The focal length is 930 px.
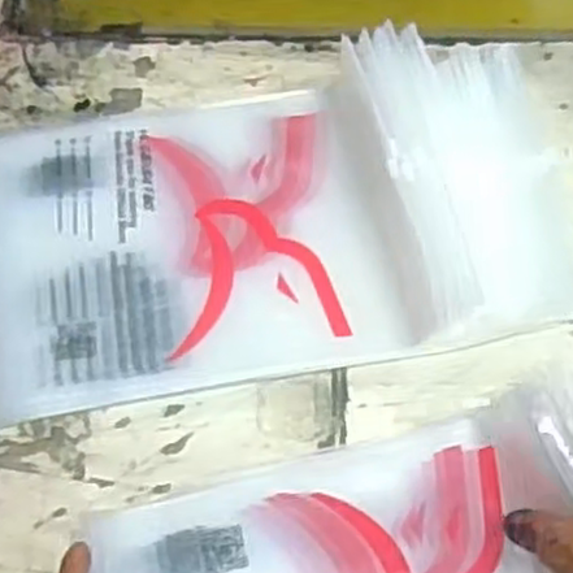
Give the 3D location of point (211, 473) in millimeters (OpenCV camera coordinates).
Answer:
(-44, 111, 556)

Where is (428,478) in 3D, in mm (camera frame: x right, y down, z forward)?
(83, 113, 547)

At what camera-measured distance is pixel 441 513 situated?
1.761ft

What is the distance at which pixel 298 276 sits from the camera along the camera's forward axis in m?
0.597

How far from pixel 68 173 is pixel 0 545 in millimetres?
240

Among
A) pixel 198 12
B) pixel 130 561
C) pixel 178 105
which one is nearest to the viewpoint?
pixel 130 561

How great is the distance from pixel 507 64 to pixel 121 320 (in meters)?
0.310

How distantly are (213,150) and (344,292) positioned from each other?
0.140 m

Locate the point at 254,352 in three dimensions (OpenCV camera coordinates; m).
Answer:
(-0.020, 0.041, 0.581)

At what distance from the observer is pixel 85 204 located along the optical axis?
622 mm

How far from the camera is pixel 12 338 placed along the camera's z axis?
587 mm

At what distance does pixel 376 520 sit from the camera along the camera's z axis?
536mm

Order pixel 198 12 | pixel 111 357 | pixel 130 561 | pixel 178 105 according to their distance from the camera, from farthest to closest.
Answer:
pixel 198 12 → pixel 178 105 → pixel 111 357 → pixel 130 561

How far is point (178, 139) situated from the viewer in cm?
64.2

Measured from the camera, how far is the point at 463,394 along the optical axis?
1.884 ft

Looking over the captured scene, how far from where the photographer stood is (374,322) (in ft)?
1.877

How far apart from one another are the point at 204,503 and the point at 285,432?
0.063 metres

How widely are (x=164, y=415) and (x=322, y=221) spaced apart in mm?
159

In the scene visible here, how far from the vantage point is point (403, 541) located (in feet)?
1.740

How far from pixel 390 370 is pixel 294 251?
99 millimetres

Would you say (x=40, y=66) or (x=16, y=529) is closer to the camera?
(x=16, y=529)

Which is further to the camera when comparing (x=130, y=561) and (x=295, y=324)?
(x=295, y=324)

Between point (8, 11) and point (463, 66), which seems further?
point (8, 11)
